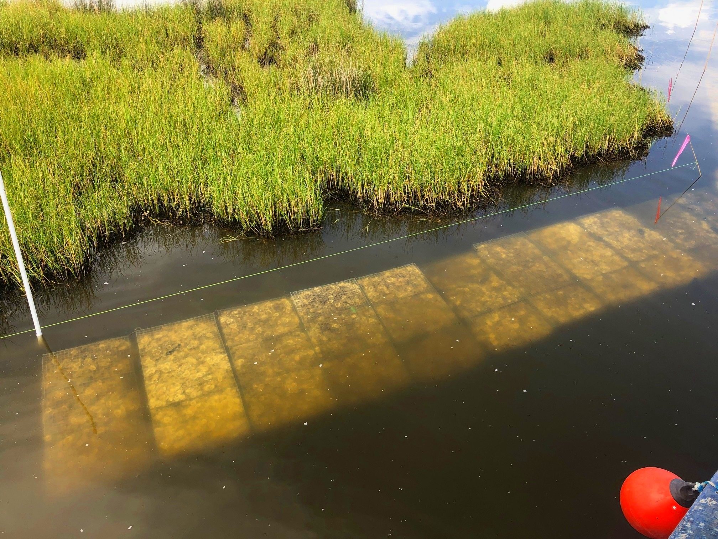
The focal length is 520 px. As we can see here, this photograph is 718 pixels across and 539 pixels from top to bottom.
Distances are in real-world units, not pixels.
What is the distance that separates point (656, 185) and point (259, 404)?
4.38 m

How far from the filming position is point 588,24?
8.45 m

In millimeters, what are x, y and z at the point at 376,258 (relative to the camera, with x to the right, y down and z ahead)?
(136, -79, 3910)

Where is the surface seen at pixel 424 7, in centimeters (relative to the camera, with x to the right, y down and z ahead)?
(148, -592, 1173)

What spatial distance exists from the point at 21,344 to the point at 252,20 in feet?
22.0

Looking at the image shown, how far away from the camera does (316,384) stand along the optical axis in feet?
9.37

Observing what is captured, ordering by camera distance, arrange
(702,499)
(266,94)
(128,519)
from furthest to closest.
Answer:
(266,94) > (128,519) > (702,499)

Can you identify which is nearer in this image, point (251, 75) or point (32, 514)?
point (32, 514)

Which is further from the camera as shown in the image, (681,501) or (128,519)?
(128,519)

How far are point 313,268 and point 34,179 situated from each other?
7.20 feet

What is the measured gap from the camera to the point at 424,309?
338cm

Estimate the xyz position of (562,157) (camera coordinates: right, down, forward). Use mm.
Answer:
(1975, -1092, 5043)

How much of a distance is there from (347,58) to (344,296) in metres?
3.92

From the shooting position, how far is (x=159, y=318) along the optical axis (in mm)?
3273

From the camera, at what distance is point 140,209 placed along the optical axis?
4.28 meters

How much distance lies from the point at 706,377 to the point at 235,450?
2.63m

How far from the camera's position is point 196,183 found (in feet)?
14.2

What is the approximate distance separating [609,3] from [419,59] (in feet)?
15.4

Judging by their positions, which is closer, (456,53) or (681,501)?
(681,501)

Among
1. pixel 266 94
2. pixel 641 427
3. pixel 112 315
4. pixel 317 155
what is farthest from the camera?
pixel 266 94

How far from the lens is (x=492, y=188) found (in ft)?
15.7

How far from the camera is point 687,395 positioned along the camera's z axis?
2.85 m

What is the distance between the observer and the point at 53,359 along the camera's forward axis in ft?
9.77
